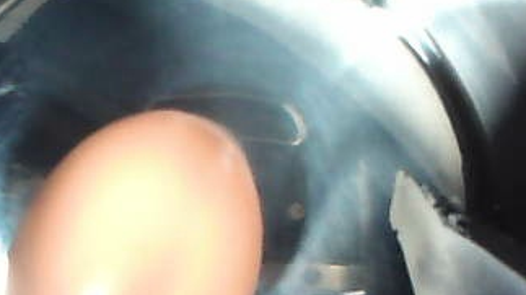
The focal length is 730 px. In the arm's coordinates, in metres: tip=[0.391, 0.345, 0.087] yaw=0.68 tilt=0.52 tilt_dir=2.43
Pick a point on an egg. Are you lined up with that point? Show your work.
Egg: pixel (134, 266)
Going straight down, the gripper lands at: (160, 208)
Gap right in the picture ≈ -0.002 m
Gap up in the picture ≈ -0.007 m
Picture right, in the arm's axes = (cos(yaw), sin(yaw)) = (cos(0.68), sin(0.68)) = (0.778, 0.629)
Picture up, in the arm's axes = (-sin(yaw), cos(yaw)) = (-0.629, 0.778)
Move = gap right × picture right + gap up × picture up = -0.002 × (0.778, 0.629) + (-0.007) × (-0.629, 0.778) = (0.003, -0.007) m
Target = tip + move = (0.391, 0.345) + (0.003, -0.007) = (0.394, 0.338) m
Distance to move = √(0.003² + (-0.007)²) = 0.008 m
Lined up (within 0.02 m)? 0.008 < 0.02, so yes
